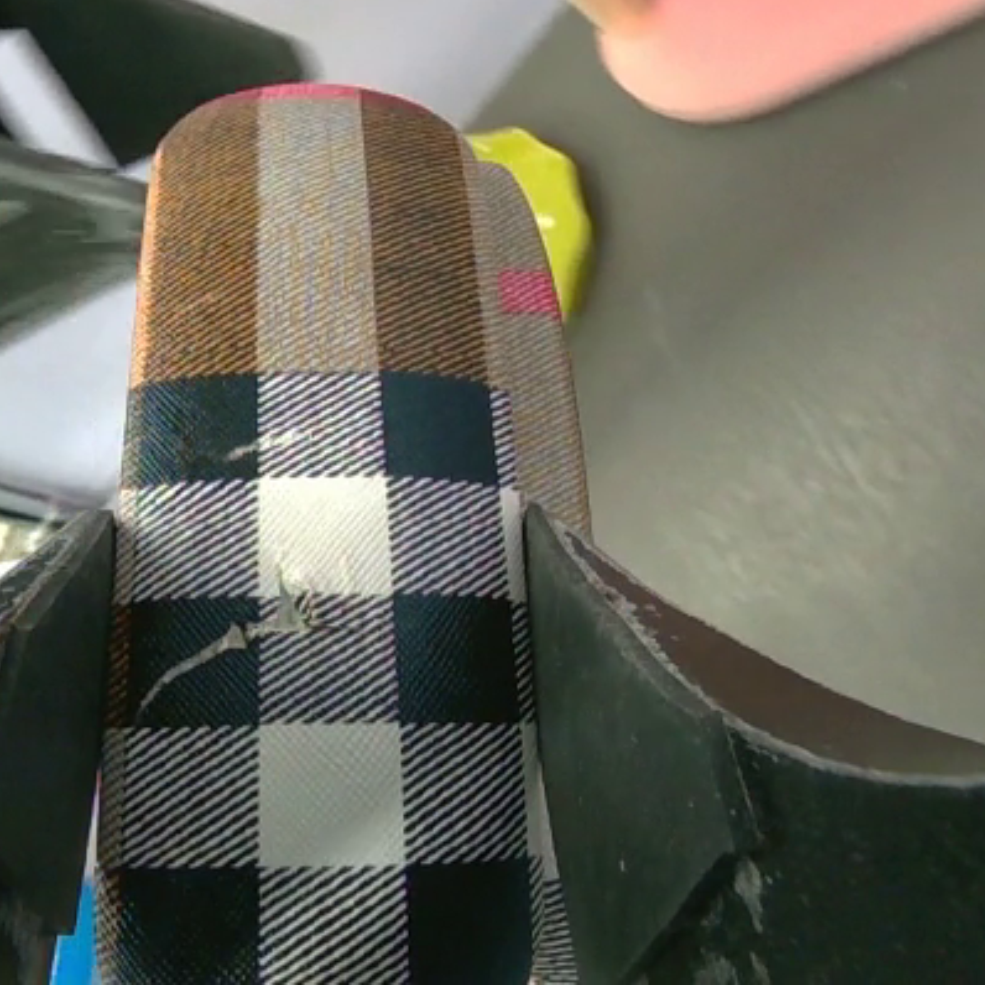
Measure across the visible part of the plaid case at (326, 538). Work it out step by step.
Real size: about 5.8 cm
Edge pixels: (121, 532), (519, 545)
Size in pixels = sqrt((519 - 121)^2 + (545 - 532)^2) = 398 px
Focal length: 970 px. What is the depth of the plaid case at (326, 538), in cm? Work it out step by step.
Distance = focal length * real size / size in pixels = 970 * 5.8 / 398 = 14.1 cm
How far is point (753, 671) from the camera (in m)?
0.090
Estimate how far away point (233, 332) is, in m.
0.150
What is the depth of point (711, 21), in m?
0.517
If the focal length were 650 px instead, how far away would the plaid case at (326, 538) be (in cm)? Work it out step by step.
Distance = focal length * real size / size in pixels = 650 * 5.8 / 398 = 9.5 cm
